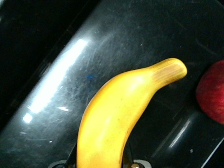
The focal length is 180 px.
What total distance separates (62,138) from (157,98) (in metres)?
0.112

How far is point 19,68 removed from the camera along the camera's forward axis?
0.505 ft

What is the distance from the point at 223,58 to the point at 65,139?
0.200 m

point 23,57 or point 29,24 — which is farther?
point 23,57

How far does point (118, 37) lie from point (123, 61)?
0.026m

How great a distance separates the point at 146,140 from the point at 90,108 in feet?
0.343

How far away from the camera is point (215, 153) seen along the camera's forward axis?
21.4cm

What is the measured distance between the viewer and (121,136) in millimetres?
121

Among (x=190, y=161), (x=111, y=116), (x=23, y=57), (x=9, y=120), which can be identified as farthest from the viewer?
(x=190, y=161)

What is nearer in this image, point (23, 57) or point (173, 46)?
point (23, 57)

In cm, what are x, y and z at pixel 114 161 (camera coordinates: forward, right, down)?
(11.7, 0.1, 4.9)

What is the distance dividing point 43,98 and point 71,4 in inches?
3.80

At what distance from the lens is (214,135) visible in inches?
8.45

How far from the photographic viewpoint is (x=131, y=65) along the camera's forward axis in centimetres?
19.9

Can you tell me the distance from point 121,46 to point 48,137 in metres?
0.124

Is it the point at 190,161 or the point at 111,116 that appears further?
the point at 190,161

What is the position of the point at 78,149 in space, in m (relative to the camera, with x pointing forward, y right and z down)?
(0.123, -0.023, 0.044)

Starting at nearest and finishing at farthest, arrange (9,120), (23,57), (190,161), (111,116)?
(111,116)
(23,57)
(9,120)
(190,161)

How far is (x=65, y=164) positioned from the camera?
0.121 meters

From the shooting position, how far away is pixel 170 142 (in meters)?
0.210

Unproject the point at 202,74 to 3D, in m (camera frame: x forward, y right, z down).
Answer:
(0.208, 0.103, -0.011)

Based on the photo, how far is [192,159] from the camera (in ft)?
0.701

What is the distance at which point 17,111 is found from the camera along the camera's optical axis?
0.188 m
